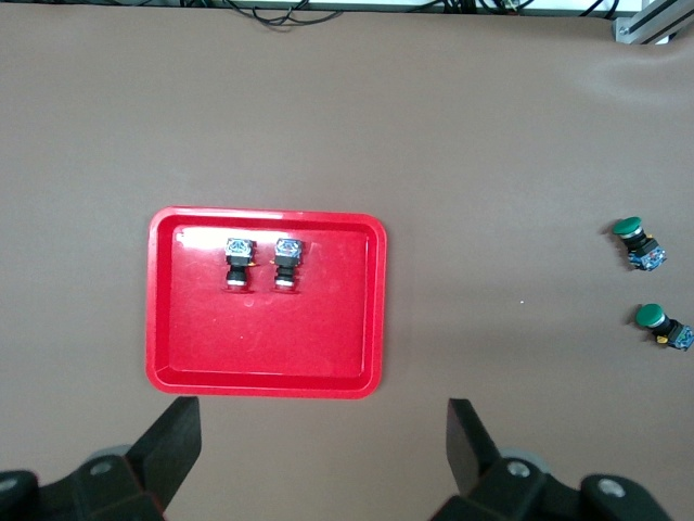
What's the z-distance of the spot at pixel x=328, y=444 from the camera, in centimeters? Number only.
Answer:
62.9
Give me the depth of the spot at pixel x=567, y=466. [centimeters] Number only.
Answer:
64.8
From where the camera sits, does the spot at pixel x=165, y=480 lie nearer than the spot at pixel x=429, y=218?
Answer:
yes
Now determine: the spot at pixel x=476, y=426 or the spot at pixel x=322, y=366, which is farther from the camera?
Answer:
spot at pixel x=322, y=366
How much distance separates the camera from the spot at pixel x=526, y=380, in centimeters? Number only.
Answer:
64.1
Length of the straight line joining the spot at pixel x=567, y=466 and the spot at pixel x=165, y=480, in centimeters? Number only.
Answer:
70.1
